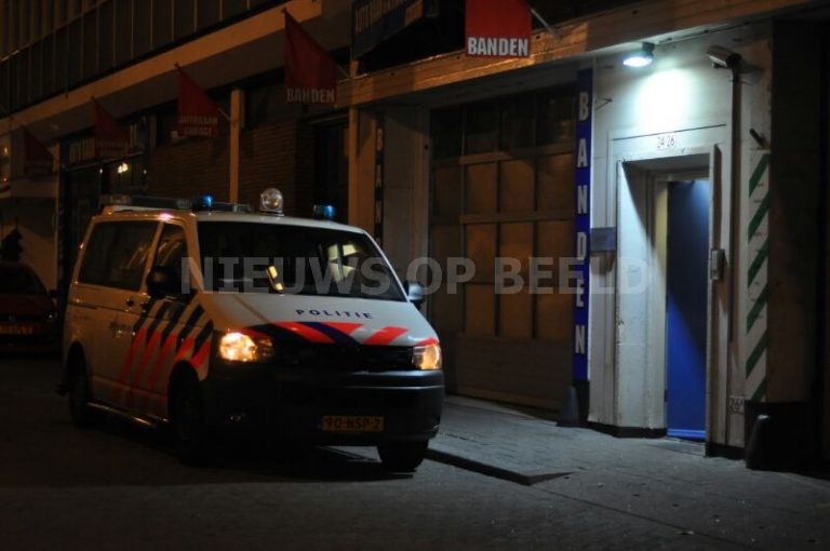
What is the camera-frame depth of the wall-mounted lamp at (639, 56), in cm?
1130.5
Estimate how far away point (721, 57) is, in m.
10.266
